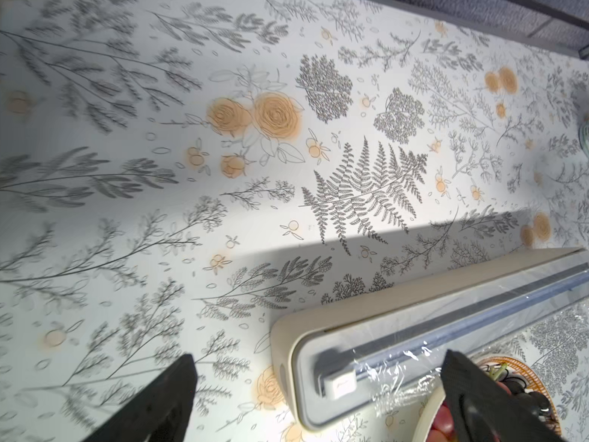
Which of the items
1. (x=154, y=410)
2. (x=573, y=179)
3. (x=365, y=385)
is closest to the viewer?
(x=154, y=410)

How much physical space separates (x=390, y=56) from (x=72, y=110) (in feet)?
0.93

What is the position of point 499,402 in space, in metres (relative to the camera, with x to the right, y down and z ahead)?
(0.055, 0.046, 0.063)

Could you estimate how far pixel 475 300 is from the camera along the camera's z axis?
186mm

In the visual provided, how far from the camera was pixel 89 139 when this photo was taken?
0.18 metres

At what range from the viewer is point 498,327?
18.9 cm

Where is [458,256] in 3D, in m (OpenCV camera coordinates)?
(0.183, 0.037, 0.266)

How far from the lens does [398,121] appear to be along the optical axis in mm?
262

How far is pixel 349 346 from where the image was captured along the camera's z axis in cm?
15.0

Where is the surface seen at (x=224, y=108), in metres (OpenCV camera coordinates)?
(-0.055, -0.084, 0.208)

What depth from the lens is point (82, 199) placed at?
0.17 m

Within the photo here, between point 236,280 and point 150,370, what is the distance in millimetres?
73

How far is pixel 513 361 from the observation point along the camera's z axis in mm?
225

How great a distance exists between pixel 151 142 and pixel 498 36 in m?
0.47

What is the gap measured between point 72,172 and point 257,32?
17.3 centimetres

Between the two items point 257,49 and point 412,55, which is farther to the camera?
point 412,55

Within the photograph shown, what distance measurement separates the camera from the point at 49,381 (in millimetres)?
159

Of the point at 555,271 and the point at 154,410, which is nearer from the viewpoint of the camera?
the point at 154,410

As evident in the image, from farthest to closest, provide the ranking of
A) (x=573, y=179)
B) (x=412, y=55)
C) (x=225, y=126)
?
(x=573, y=179) > (x=412, y=55) > (x=225, y=126)

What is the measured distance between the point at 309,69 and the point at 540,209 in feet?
1.19

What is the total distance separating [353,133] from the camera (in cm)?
24.2

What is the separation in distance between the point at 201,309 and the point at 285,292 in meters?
0.06
